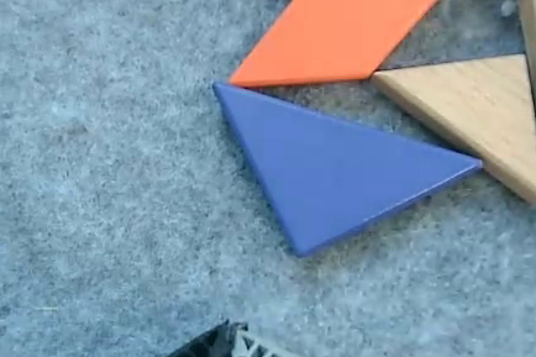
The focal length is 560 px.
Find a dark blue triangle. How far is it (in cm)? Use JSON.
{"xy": [345, 164], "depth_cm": 12.6}
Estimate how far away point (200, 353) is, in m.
0.118
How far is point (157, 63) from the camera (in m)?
0.143
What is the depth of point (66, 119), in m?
0.144
